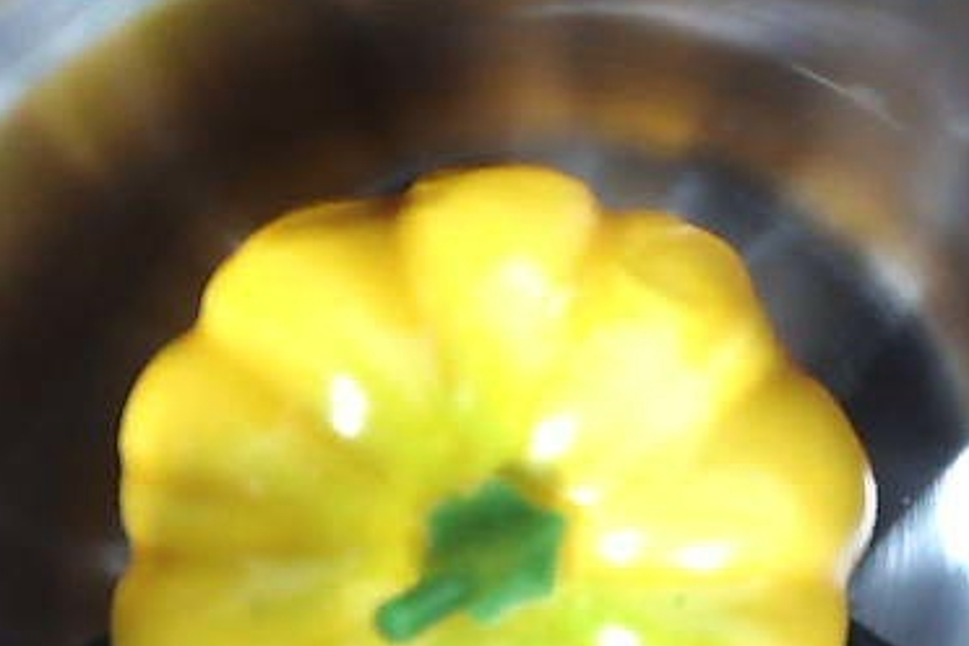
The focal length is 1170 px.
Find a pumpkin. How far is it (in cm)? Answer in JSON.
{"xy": [491, 550], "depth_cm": 10.3}
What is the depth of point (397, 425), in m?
0.105
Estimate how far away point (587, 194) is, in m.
0.110
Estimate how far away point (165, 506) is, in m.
0.108
